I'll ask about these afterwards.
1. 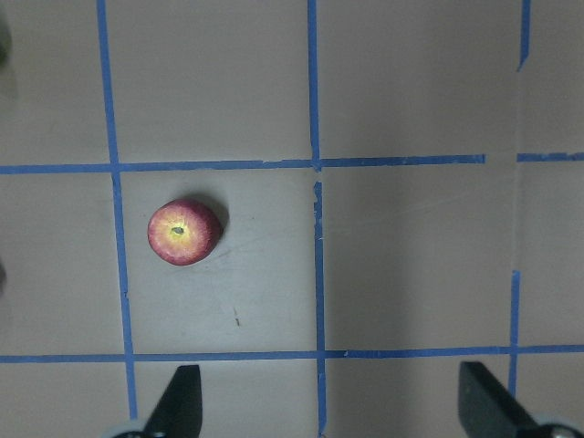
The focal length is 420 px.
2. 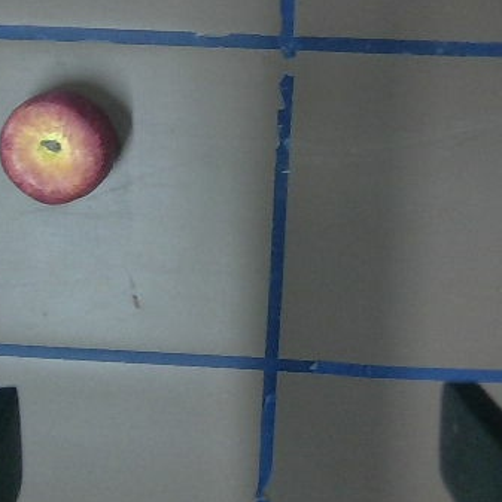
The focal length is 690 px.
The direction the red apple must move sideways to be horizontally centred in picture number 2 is right.
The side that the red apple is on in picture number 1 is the left.
